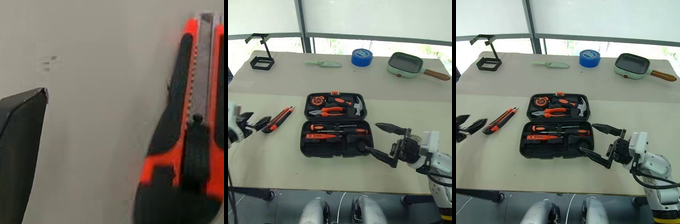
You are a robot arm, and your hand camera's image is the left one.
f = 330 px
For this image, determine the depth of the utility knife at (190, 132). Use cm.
15.3 centimetres.

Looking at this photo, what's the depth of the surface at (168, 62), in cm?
19.3 centimetres.

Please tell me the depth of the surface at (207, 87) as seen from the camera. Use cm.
17.2 centimetres.

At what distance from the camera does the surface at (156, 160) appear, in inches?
5.8 inches.

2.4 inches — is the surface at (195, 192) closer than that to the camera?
No.

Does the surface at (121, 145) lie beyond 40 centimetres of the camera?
No.

